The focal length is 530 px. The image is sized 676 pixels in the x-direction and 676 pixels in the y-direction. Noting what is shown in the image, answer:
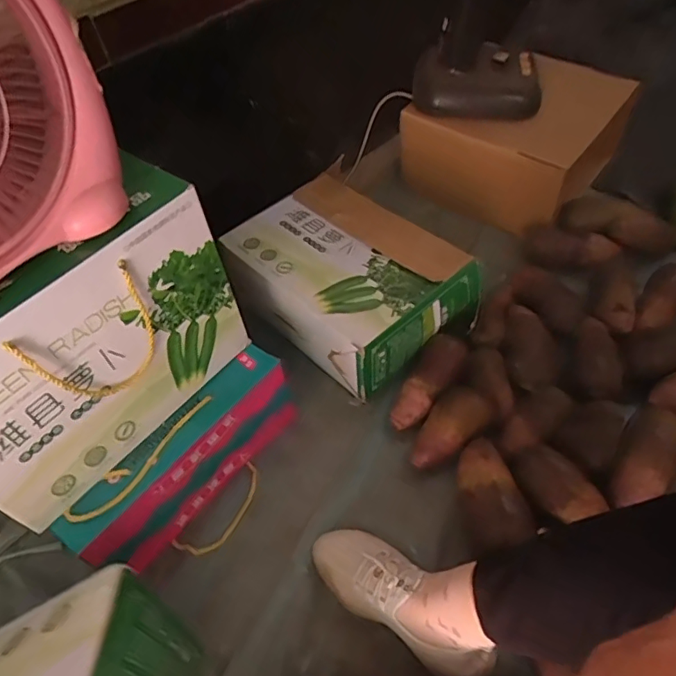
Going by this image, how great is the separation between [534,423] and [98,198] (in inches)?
24.80

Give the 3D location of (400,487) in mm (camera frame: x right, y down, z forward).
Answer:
(91, 216, 763)

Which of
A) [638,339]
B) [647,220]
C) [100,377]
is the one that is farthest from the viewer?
[647,220]

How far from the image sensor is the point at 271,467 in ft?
2.558

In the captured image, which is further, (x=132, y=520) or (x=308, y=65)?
(x=308, y=65)

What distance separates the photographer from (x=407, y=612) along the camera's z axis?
57.3cm

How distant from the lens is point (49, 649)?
17.11 inches

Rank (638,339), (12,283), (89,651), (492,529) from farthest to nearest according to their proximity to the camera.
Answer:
(638,339) → (492,529) → (12,283) → (89,651)

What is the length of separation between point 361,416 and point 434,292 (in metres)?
0.225

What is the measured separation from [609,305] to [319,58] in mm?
709

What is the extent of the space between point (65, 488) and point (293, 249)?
0.487m

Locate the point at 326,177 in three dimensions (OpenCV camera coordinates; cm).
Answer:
(-2.3, -31.6, 104.1)

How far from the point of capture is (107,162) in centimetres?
51.9

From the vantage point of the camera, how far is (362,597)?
621 millimetres

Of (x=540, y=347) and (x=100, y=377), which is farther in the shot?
(x=540, y=347)

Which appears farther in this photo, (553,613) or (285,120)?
(285,120)

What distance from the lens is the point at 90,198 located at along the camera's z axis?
51.6cm

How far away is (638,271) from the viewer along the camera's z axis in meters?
0.998

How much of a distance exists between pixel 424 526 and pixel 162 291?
46.2 cm

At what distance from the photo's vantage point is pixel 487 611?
491 millimetres

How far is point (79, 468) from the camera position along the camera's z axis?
613 mm

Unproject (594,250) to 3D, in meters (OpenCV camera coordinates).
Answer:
(0.479, -0.164, 0.988)

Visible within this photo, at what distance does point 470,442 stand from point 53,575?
603 millimetres
